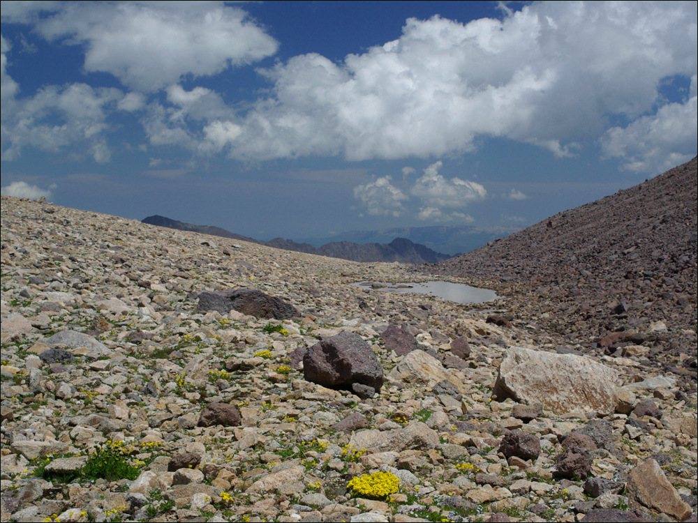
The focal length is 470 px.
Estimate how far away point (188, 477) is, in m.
5.977
